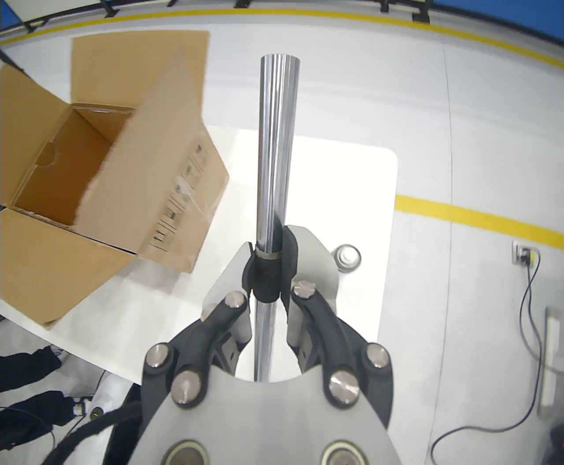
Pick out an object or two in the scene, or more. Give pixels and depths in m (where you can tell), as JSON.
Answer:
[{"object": "shiny metal rod", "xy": [276, 145], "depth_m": 0.095}, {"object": "box", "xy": [110, 145]}]

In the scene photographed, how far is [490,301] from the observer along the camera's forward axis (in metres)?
0.93

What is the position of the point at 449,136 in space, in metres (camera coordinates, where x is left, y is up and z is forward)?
(-1.055, 0.584, 1.187)

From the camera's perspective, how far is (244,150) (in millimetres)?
499

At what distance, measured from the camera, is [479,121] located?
3.935 ft

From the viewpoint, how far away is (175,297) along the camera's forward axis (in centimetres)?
42.3

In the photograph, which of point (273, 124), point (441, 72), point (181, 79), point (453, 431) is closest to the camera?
point (273, 124)

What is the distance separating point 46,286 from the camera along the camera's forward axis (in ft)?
0.78

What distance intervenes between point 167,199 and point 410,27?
2.33 meters

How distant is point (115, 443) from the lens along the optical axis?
603 millimetres

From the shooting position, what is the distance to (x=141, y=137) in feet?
0.76

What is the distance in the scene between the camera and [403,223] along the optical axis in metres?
1.07

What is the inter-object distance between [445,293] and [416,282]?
0.14m

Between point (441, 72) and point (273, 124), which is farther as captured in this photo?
point (441, 72)

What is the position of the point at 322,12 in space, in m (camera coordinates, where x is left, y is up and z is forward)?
(-0.412, 1.881, 1.624)

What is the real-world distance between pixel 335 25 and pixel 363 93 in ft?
2.61

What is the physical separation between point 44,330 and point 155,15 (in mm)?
2818

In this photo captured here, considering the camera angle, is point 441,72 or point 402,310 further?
point 441,72
